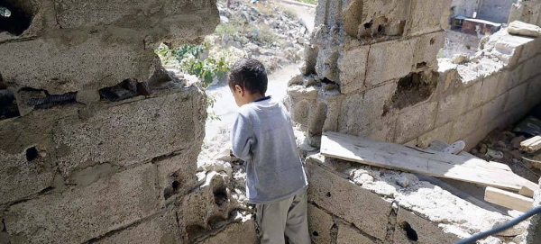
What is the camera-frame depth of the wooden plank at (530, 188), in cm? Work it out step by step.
Edge pixels: (518, 193), (540, 186)
Physical size across the line of sight ≈ 17.1 cm
Size in pixels = √((540 − 518)² + (193 − 186)²) = 23 px
Focal length ≈ 450 px
Depth = focal length × physical size ÷ size in pixels = 450 × 17.1 ÷ 23 = 334.6 cm
